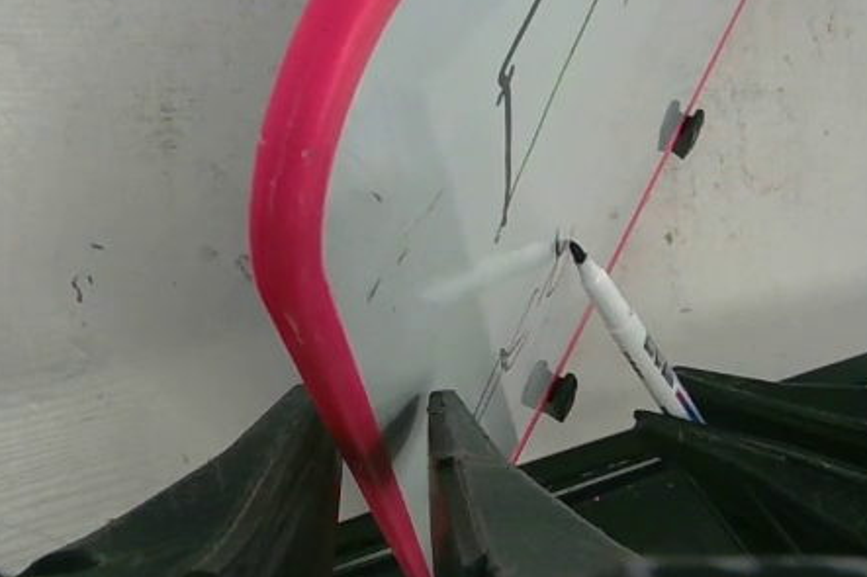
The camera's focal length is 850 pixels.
The horizontal offset in the image from the tool tip to the marker at pixel (672, 399) is 94 millimeters to the right.
The marker at pixel (672, 399) lies ahead of the gripper tips, along the gripper axis, by 76 millimeters.
